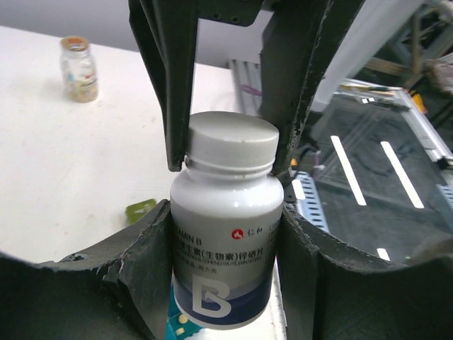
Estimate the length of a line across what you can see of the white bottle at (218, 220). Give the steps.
Real size ≈ 4.5 cm
Edges: (173, 220), (279, 220)
Apparent size = 279 - 173 = 106 px
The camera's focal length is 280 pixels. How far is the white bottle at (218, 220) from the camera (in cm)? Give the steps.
Distance from the camera = focal length · real size / apparent size = 280 · 4.5 / 106 = 11.9 cm
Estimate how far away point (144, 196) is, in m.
0.401
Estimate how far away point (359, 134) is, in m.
0.649
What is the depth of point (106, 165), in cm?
41.4
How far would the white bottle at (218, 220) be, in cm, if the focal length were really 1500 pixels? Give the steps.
Distance from the camera = focal length · real size / apparent size = 1500 · 4.5 / 106 = 63.7 cm
